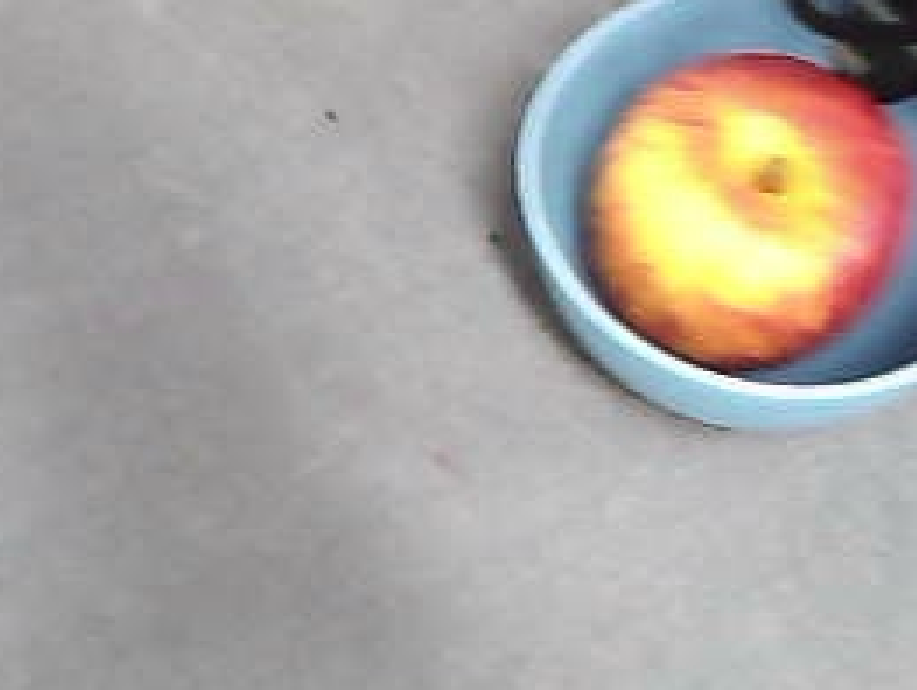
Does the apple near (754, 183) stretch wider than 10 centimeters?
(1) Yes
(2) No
(2)
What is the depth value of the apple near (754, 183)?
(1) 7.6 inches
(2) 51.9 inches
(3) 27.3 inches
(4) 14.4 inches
(4)
